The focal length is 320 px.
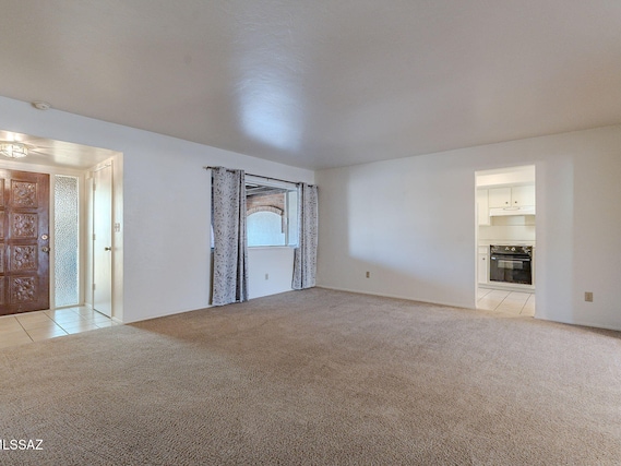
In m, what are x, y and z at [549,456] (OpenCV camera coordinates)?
(1.19, 1.12, 1.67)

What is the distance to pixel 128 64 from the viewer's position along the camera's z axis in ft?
7.82

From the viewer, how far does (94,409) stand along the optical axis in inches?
77.5

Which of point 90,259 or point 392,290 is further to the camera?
point 392,290

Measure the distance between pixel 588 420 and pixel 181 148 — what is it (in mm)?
4844

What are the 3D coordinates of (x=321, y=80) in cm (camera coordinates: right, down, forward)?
(9, -127, 268)

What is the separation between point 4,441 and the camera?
1650 millimetres

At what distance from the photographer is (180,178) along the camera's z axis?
4455 millimetres

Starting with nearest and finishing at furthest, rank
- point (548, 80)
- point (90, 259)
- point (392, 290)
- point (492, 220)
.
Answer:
point (548, 80) → point (90, 259) → point (392, 290) → point (492, 220)

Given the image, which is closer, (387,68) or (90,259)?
(387,68)

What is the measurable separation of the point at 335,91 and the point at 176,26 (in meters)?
1.41

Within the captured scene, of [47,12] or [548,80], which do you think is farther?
[548,80]

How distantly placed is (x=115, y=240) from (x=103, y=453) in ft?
9.86

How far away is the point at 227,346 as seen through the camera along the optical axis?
313cm

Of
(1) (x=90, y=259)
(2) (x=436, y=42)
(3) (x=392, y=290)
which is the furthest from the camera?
(3) (x=392, y=290)

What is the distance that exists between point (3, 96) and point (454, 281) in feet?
19.5

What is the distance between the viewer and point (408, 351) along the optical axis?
3.09 meters

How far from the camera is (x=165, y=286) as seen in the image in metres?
4.28

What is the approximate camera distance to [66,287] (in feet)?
15.6

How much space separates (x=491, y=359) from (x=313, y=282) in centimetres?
406

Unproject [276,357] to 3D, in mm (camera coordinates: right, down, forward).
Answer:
(-308, 1117, 2882)

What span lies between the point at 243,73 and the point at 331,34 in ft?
2.69

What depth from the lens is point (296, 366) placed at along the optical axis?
270cm
